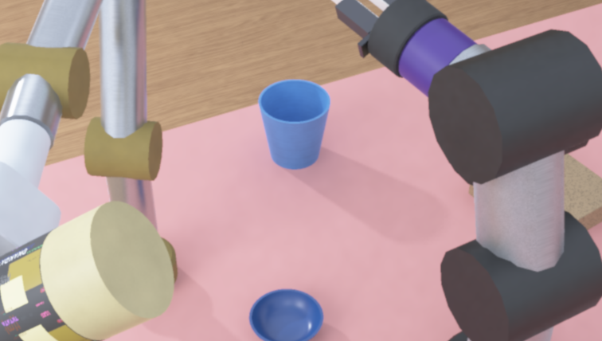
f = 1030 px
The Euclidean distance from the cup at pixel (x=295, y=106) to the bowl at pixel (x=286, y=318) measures 324 millimeters.
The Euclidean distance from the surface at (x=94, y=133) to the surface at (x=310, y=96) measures 374 millimeters.
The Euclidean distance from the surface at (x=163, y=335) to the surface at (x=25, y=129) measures 386 millimeters.
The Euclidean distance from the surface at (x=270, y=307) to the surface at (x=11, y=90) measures 420 millimeters.
